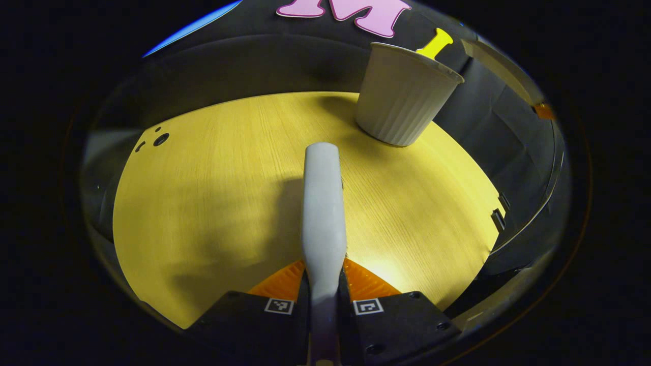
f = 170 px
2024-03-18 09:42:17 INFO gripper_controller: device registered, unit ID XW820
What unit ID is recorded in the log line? The recorded unit ID is XW820.
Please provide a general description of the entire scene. The photo shows a wide-angle view of a yellowish wood-grain surface, with a smooth grey object held upright between the gripper's fingers. A white ribbed container stands towards the back of the surface. Dark material surrounds the surface, and a pink letter M is visible at the top.
From this vantage point, how far off is the surface at (x=441, y=250)? I need it in meters. 0.168 m
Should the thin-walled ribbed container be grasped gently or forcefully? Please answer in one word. Gently
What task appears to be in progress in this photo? A gripper appears to be holding and moving an object over a tabletop.
What depth would a depth sensor at the camera report for the spot at (x=322, y=203)? I need it in meters. 0.113 m
